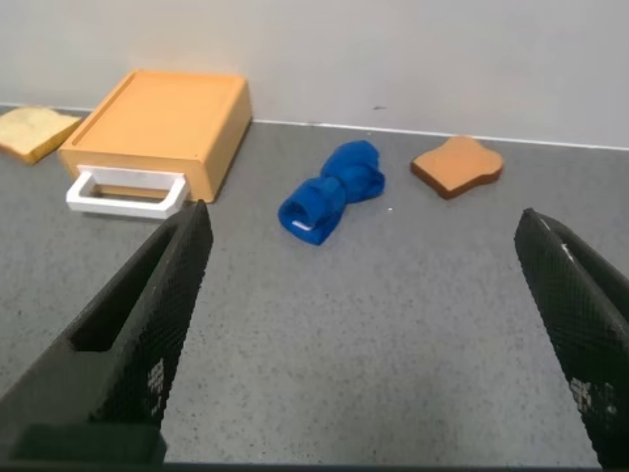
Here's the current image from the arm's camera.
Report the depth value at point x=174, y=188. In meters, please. approx. 0.549 meters
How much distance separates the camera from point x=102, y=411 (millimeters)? approx. 64 millimeters
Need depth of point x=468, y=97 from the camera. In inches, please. approx. 25.0 inches
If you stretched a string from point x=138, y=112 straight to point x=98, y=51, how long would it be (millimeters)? approx. 162 millimeters
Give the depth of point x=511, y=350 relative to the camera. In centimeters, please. approx. 42.8 centimeters
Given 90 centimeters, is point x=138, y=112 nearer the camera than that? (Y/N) Y
